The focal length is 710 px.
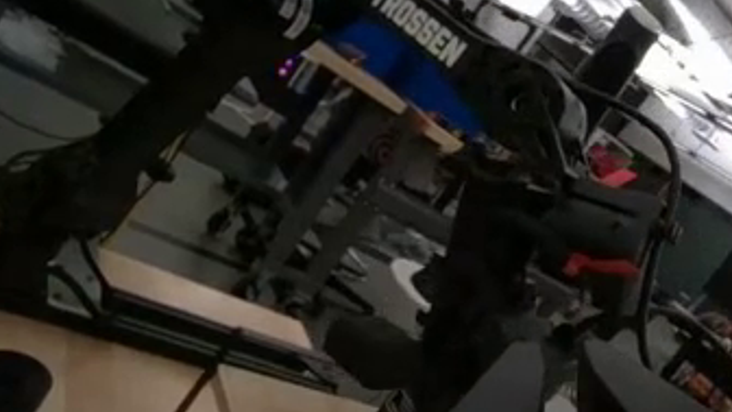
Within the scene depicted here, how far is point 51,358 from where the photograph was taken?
27.58 inches

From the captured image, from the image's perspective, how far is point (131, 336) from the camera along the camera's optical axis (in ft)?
2.57

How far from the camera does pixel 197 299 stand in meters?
0.94

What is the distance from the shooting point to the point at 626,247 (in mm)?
401

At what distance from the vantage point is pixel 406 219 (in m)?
2.78

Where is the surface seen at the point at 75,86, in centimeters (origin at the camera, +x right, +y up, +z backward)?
(-101.4, 42.1, -275.8)

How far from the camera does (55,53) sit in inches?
108.54

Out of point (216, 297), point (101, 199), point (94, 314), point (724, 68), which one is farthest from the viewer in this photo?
point (724, 68)

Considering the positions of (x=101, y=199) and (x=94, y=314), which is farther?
(x=94, y=314)

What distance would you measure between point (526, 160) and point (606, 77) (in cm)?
156.0

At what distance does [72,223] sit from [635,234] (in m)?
0.51

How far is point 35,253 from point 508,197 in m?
0.48

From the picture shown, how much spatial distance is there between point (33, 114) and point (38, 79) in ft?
0.68

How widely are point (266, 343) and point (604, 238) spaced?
1.887ft

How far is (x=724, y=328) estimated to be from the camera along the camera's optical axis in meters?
2.56

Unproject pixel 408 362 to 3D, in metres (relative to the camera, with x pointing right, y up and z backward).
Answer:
(0.028, -0.099, -0.447)

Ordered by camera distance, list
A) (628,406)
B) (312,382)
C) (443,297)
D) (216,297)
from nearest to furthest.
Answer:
(628,406)
(443,297)
(312,382)
(216,297)

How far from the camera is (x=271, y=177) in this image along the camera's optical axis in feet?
10.36

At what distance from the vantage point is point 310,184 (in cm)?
288.8

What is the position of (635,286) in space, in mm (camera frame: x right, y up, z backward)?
(162, -48, -407)

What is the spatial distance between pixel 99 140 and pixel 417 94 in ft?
7.22

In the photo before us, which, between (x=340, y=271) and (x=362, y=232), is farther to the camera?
(x=340, y=271)

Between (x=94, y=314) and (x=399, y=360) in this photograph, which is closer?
(x=399, y=360)
